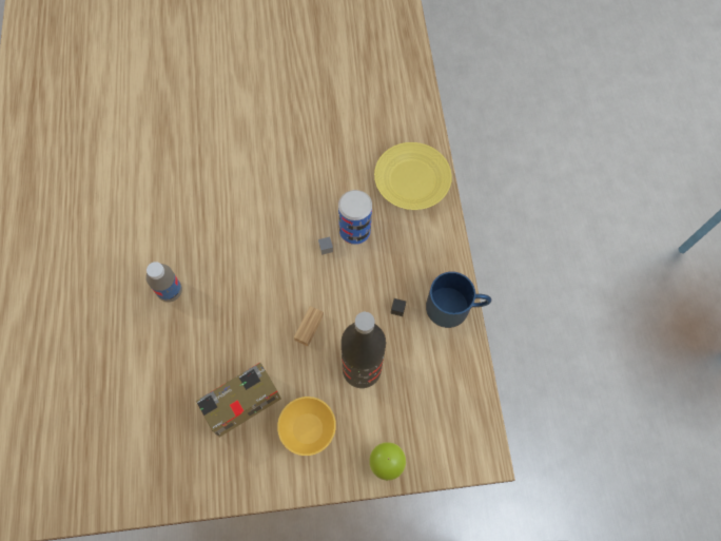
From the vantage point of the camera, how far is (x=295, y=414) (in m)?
1.27

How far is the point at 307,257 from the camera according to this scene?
1.40 m

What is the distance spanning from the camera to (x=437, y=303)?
1.37 meters

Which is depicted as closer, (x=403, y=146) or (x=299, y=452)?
(x=299, y=452)

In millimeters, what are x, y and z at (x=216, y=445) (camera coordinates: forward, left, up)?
(1261, 264, -321)

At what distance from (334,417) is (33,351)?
1.966 feet

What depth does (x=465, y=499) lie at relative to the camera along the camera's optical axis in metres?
2.03

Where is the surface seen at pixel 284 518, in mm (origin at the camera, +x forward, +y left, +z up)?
(2009, 223, -724)

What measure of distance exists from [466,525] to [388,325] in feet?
3.12

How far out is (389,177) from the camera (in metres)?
1.47

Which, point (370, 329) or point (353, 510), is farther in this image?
point (353, 510)

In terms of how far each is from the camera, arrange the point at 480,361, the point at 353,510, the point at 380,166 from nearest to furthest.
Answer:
the point at 480,361 → the point at 380,166 → the point at 353,510

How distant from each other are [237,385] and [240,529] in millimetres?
950

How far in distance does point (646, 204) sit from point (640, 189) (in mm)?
61

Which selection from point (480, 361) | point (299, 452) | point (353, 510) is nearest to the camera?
point (299, 452)

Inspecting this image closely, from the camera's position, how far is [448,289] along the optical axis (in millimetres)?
1377

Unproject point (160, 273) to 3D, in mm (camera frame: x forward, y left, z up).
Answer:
(1267, 370, -6)

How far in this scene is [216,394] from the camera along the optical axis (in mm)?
1222

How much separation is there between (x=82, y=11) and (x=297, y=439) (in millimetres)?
1151

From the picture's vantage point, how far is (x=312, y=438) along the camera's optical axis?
4.147 feet

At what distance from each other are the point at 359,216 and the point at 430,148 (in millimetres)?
285

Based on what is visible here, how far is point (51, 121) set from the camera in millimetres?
1519

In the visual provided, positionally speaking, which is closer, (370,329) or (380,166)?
(370,329)
